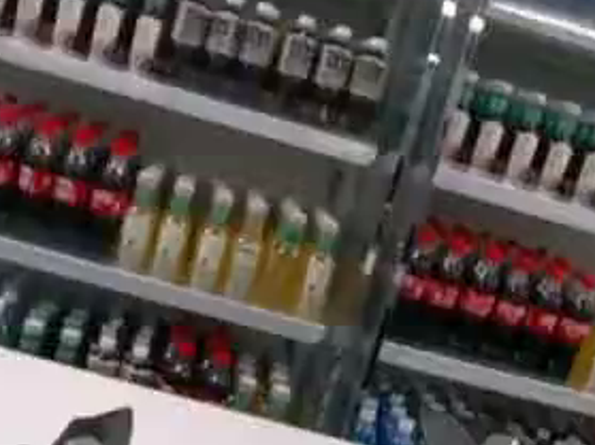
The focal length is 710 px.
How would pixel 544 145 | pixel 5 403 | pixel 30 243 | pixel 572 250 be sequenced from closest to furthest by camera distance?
1. pixel 5 403
2. pixel 30 243
3. pixel 544 145
4. pixel 572 250

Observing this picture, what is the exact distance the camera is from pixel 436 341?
1.452 m

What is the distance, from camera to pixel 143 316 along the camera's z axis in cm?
153.6

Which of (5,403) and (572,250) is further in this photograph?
(572,250)

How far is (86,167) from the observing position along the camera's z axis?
4.329 feet

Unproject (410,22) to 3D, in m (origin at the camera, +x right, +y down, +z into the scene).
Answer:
(0.217, -0.389, 1.409)

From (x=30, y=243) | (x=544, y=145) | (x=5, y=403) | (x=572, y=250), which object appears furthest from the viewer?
(x=572, y=250)

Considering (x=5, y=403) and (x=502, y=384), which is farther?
(x=502, y=384)

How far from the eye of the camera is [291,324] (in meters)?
1.359

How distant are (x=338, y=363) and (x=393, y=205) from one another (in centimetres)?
31.1

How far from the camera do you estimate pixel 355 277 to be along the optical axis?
133.1cm

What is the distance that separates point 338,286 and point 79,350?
20.59 inches

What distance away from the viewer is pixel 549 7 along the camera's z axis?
1.471m

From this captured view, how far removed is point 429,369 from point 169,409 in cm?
89.5

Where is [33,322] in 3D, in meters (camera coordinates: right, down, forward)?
(-0.516, 0.195, 1.328)

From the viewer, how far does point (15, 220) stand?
4.314 feet

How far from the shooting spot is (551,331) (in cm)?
147.1

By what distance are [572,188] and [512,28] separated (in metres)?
0.345

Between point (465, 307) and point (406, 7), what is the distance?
617 millimetres

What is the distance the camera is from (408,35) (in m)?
1.402

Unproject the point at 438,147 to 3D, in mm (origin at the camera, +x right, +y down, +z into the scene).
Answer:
(257, -136, 1334)

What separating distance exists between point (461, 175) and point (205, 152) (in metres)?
0.570
